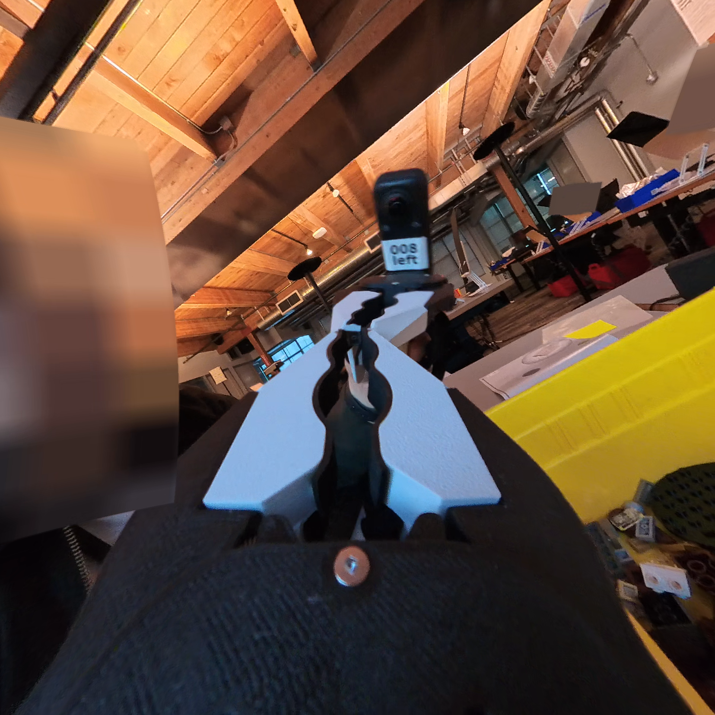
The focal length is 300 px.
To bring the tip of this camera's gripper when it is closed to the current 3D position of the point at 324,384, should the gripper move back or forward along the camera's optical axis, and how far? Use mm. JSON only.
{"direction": "back", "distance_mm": 54}

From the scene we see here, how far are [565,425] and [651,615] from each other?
10.2 cm

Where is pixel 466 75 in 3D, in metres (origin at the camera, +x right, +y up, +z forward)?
(1.553, 4.041, 4.292)

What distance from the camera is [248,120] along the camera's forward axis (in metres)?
2.859

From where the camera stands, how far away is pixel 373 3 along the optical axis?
2.455m

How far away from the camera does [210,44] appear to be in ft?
7.482

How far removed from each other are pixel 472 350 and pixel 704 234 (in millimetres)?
2202

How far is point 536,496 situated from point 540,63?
661.4 centimetres

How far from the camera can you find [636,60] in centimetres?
461.4

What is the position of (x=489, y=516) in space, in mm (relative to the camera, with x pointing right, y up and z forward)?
(27, -32, 61)

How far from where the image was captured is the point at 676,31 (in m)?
3.980

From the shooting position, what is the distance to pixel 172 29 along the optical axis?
6.831 ft

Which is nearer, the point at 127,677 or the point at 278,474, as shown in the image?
the point at 127,677

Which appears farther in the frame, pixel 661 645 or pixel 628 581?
pixel 628 581

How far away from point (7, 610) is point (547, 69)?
6.204 meters

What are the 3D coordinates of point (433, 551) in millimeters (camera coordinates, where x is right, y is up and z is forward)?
(13, -34, 52)

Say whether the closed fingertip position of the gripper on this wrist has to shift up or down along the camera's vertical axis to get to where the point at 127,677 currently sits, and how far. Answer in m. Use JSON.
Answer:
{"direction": "down", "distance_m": 0.055}

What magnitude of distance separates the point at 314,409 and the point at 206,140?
382.0 cm

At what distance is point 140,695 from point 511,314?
5569 millimetres

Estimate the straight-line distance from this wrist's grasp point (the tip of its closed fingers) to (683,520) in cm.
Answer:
21.6

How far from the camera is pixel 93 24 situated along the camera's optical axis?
1.558 meters

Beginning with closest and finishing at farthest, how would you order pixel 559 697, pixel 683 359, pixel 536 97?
pixel 559 697 < pixel 683 359 < pixel 536 97

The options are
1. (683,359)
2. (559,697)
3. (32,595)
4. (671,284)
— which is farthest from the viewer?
(671,284)

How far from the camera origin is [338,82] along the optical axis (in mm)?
2637

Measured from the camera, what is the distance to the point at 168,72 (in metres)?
2.291

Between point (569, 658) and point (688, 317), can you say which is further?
point (688, 317)

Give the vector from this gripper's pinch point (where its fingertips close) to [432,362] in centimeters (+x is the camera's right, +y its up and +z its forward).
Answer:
(6.3, -1.7, 9.2)
